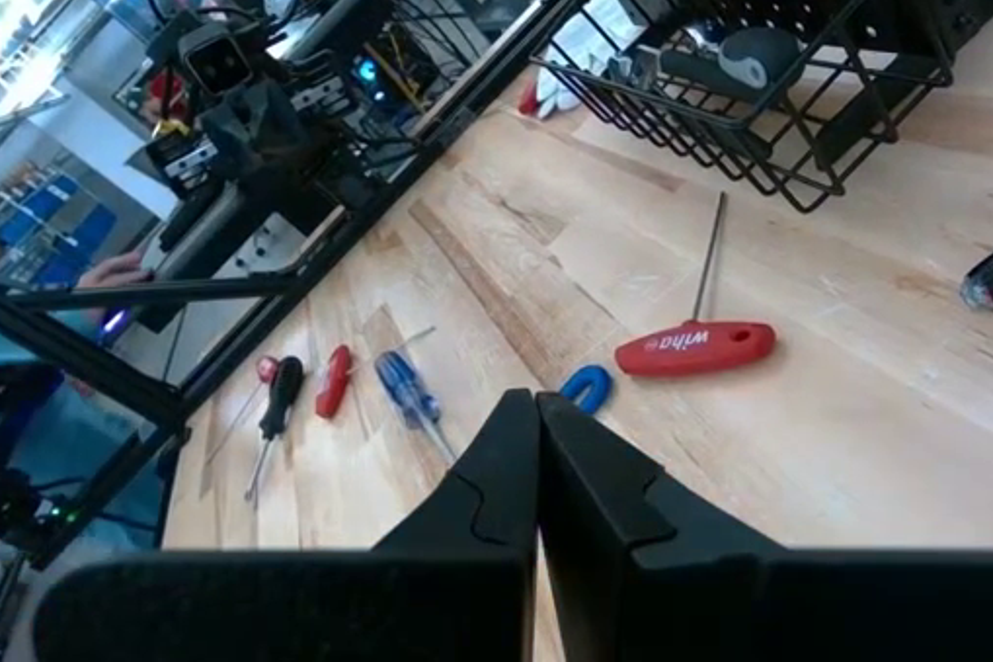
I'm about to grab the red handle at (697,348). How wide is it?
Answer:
roughly 2.3 centimetres
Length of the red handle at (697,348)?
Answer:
I make the red handle at (697,348) about 7.6 centimetres.
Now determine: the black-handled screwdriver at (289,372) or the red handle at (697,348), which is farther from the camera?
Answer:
The black-handled screwdriver, it's more distant.
